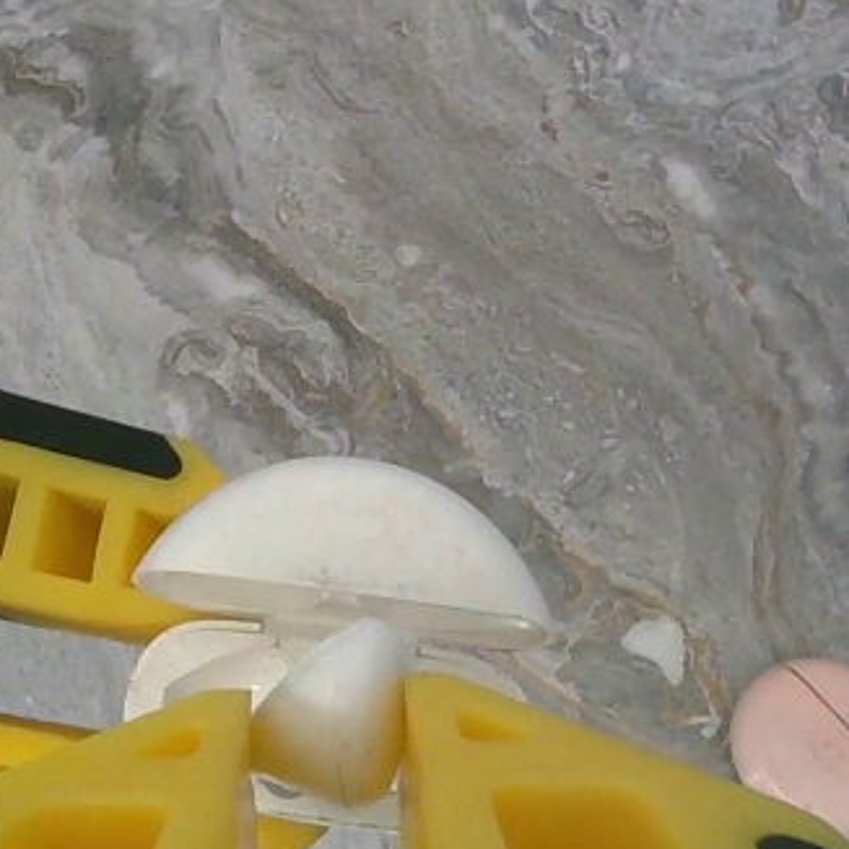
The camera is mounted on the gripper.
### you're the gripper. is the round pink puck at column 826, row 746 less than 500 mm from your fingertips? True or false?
True

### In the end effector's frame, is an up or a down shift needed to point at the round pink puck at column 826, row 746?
Down

